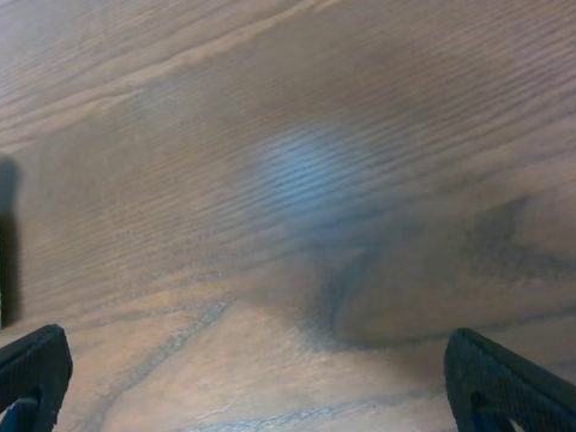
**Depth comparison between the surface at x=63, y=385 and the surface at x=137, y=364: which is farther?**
It's the surface at x=137, y=364.

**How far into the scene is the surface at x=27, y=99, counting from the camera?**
About 0.324 m from the camera.

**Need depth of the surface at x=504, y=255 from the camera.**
0.195 m from the camera.

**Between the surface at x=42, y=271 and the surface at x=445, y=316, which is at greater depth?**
The farther one is the surface at x=42, y=271.

